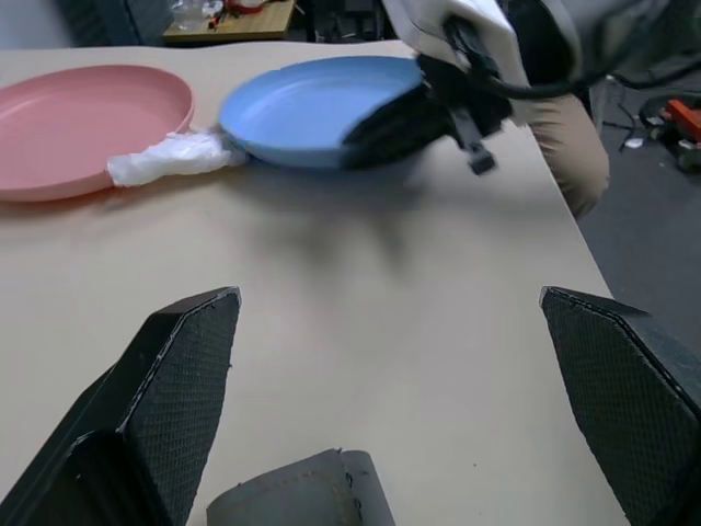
(1) please estimate depth for the spot at (67,225)
A: 56.5 centimeters
B: 29.7 centimeters
C: 15.6 centimeters
Solution: B
(2) Give me the range from the camera to the spot at (376,265).
A: 12.5 centimeters
B: 53.3 centimeters
C: 25.8 centimeters
D: 6.0 centimeters
Solution: C
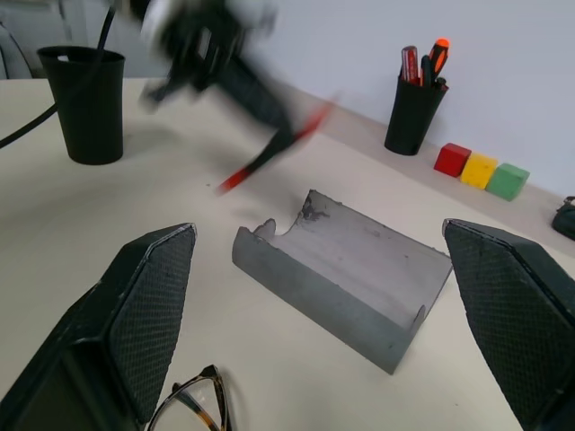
(3) please estimate depth for the spot at (412,316)
A: 28.9 centimeters
B: 43.9 centimeters
Solution: A
(4) Give me the range from the camera to the spot at (332,316).
A: 25.9 centimeters
B: 55.4 centimeters
Solution: A
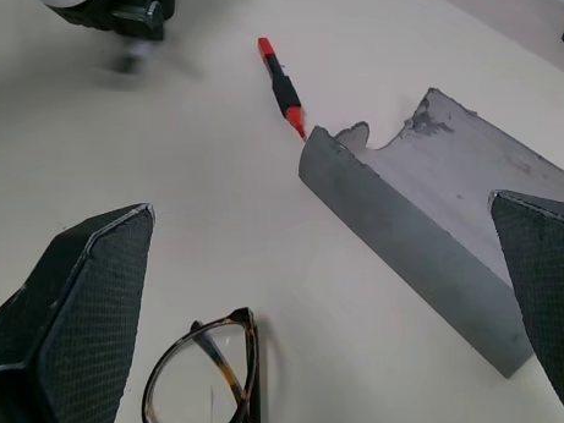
(5) please estimate depth for the spot at (244,405)
A: 9.1 centimeters
B: 38.7 centimeters
C: 18.7 centimeters
D: 4.4 centimeters
Solution: C
(6) Give me the range from the camera to the spot at (362,253).
A: 26.3 centimeters
B: 52.6 centimeters
Solution: A
